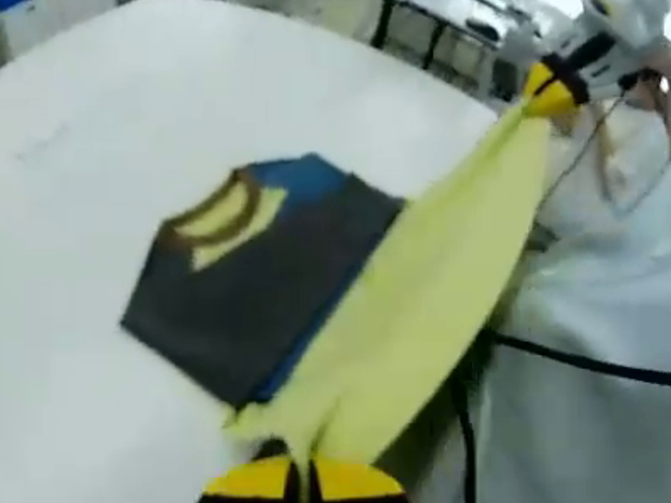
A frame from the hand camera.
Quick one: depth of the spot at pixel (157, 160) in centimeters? 44.8
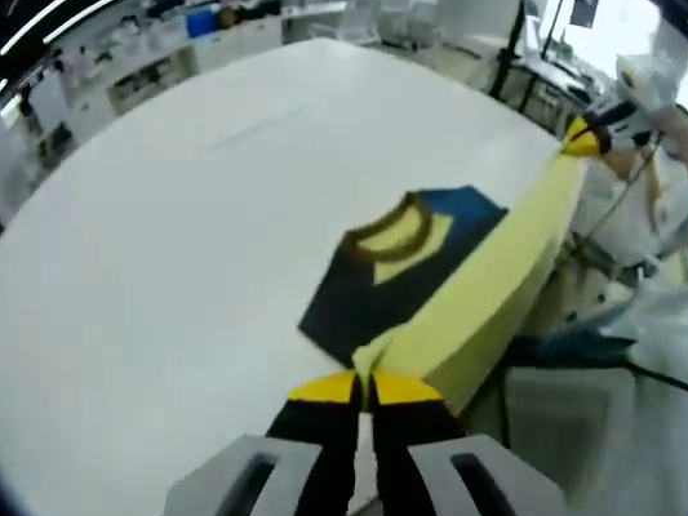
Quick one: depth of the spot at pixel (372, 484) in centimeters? 19.2
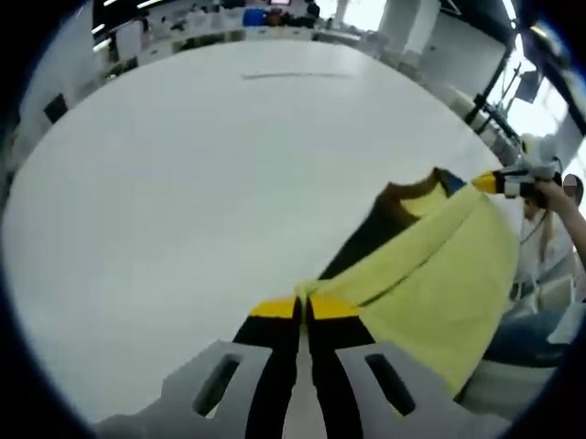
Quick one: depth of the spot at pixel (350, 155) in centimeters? 21.1
